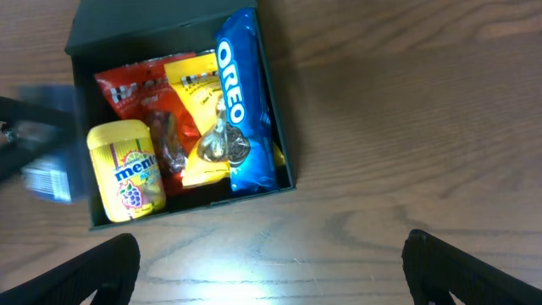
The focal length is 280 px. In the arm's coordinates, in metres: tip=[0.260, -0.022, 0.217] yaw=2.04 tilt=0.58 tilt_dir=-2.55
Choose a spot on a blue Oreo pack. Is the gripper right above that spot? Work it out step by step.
Blue Oreo pack: pixel (247, 114)
Going straight down, the gripper lands at: (284, 209)
Error right in the image: about -0.031 m
Error up in the image: about 0.089 m
Image right, in the arm's axes = (cos(yaw), sin(yaw)) = (cos(2.04), sin(2.04)) = (-0.452, 0.892)
Image up, in the arm's axes = (-sin(yaw), cos(yaw)) = (-0.892, -0.452)
Move = error right * image right + error up * image up = -0.031 * (-0.452, 0.892) + 0.089 * (-0.892, -0.452) = (-0.065, -0.068) m
Goal = tip + move = (0.260, -0.022) + (-0.065, -0.068) = (0.195, -0.090) m
Distance to move = sqrt((-0.065)^2 + (-0.068)^2) = 0.094 m
Lined up (within 0.02 m)? 0.094 >= 0.02, so no
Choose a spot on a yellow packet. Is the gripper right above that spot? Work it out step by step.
Yellow packet: pixel (192, 75)
Going straight down, the gripper lands at: (284, 209)
Error right in the image: about -0.100 m
Error up in the image: about 0.146 m
Image right, in the arm's axes = (cos(yaw), sin(yaw)) = (cos(2.04), sin(2.04)) = (-0.452, 0.892)
Image up, in the arm's axes = (-sin(yaw), cos(yaw)) = (-0.892, -0.452)
Move = error right * image right + error up * image up = -0.100 * (-0.452, 0.892) + 0.146 * (-0.892, -0.452) = (-0.085, -0.155) m
Goal = tip + move = (0.260, -0.022) + (-0.085, -0.155) = (0.175, -0.177) m
Distance to move = sqrt((-0.085)^2 + (-0.155)^2) = 0.177 m
Lined up (within 0.02 m)? 0.177 >= 0.02, so no
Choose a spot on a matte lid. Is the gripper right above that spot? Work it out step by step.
Matte lid: pixel (110, 19)
Going straight down, the gripper lands at: (284, 209)
Error right in the image: about -0.177 m
Error up in the image: about 0.194 m
Image right, in the arm's axes = (cos(yaw), sin(yaw)) = (cos(2.04), sin(2.04)) = (-0.452, 0.892)
Image up, in the arm's axes = (-sin(yaw), cos(yaw)) = (-0.892, -0.452)
Move = error right * image right + error up * image up = -0.177 * (-0.452, 0.892) + 0.194 * (-0.892, -0.452) = (-0.093, -0.246) m
Goal = tip + move = (0.260, -0.022) + (-0.093, -0.246) = (0.167, -0.268) m
Distance to move = sqrt((-0.093)^2 + (-0.246)^2) = 0.263 m
Lined up (within 0.02 m)? 0.263 >= 0.02, so no
